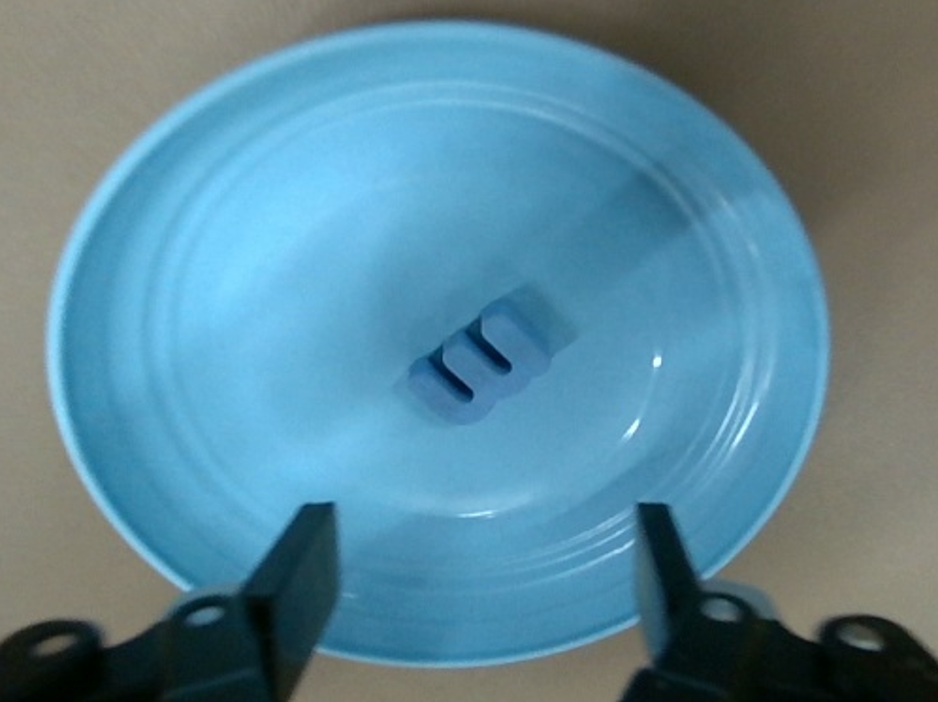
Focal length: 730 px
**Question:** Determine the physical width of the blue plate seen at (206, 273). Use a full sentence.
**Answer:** The blue plate seen at (206, 273) is roughly 7.4 in across.

